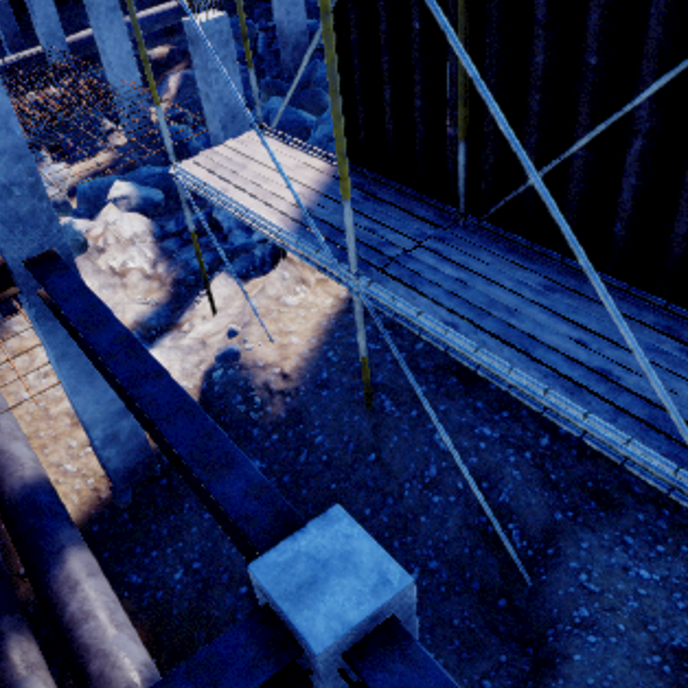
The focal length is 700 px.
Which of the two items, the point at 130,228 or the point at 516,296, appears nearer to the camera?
the point at 516,296

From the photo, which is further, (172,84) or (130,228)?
(172,84)

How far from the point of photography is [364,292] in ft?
23.7

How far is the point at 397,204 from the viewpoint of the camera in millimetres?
8130

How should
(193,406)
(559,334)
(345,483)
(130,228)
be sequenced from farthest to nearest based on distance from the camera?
(130,228) > (345,483) > (559,334) > (193,406)

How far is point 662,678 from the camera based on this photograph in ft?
20.3

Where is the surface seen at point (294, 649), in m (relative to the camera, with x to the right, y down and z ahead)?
(-0.26, 1.49, 3.41)

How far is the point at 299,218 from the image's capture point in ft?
26.8

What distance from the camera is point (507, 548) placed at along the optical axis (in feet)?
24.3

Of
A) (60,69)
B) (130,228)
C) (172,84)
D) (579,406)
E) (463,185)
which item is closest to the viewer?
(579,406)

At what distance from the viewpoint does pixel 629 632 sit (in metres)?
6.49

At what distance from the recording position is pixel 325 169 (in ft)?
29.6

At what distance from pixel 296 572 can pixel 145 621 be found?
5.15 metres

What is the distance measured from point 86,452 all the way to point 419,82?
20.9ft

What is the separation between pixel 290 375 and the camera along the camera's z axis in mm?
9124

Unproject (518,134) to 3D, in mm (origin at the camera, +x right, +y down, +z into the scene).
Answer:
(1637, -2019, 6966)

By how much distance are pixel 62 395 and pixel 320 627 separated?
8141mm

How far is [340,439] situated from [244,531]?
4375 millimetres

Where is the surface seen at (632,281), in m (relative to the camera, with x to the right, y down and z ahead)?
(2.58, -0.57, 6.70)

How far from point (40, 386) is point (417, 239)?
6516mm

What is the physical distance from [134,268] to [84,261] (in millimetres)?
969

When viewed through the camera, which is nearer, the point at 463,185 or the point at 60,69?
the point at 463,185

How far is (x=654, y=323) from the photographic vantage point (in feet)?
20.2
